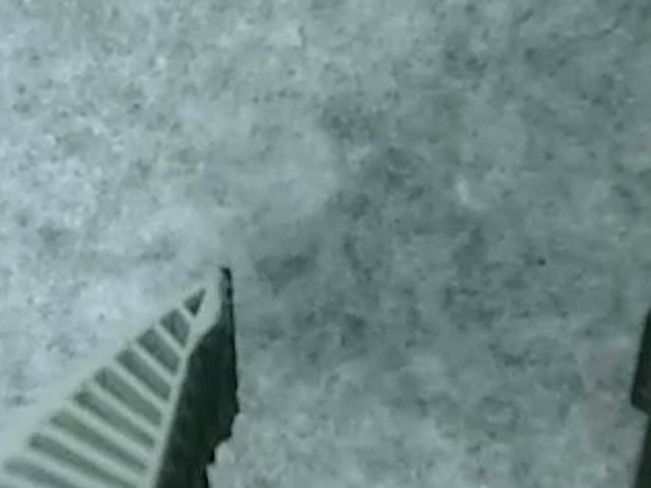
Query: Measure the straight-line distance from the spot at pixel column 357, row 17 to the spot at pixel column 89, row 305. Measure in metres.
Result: Around 0.07 metres.
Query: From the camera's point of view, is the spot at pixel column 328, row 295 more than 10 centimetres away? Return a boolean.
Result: True
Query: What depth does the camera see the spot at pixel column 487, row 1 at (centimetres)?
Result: The depth is 16 centimetres.
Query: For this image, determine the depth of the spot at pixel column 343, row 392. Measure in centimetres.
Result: About 17 centimetres.
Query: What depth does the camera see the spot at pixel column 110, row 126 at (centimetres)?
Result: It's about 16 centimetres away.
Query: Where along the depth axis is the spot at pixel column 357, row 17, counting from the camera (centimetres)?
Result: I'd estimate 16 centimetres.
